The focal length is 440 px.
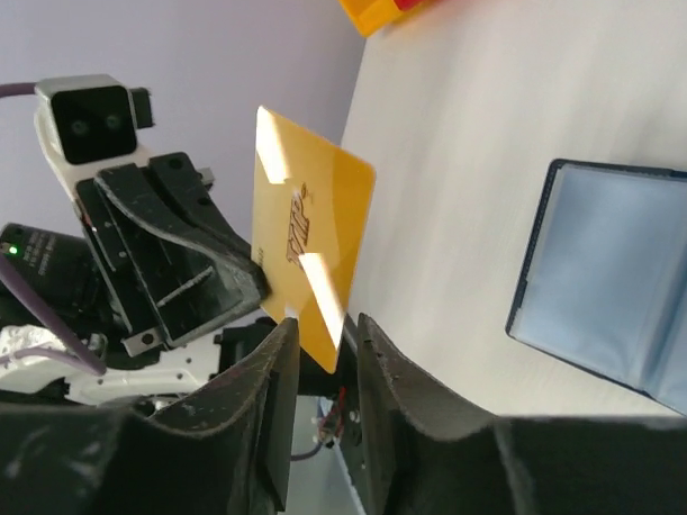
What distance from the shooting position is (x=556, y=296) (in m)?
0.226

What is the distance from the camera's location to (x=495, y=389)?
11.93 inches

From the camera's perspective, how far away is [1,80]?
0.603 m

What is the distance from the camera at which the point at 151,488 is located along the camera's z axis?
0.119 ft

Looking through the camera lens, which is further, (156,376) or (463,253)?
(156,376)

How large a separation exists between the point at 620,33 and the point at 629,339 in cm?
17.4

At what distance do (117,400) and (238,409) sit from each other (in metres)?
0.464

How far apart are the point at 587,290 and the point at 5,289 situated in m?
0.333

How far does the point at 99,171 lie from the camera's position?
225mm

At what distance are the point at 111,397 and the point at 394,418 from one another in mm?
494

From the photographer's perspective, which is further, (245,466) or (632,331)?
(632,331)

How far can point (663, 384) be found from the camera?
0.190 m

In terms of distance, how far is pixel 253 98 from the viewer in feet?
2.316

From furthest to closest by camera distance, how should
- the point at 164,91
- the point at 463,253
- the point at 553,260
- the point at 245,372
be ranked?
the point at 164,91, the point at 463,253, the point at 553,260, the point at 245,372

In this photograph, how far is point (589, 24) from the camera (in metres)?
0.273

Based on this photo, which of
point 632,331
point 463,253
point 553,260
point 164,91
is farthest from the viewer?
point 164,91

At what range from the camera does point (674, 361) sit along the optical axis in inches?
7.39

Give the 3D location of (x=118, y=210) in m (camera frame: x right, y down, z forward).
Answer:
(-0.118, -0.025, 0.230)

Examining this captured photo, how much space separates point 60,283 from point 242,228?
499 millimetres

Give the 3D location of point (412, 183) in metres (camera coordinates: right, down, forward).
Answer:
(0.072, -0.078, 0.468)

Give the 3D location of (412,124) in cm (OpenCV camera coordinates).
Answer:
(7.5, -14.6, 48.6)

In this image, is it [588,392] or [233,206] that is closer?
[588,392]

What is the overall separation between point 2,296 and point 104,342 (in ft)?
0.270
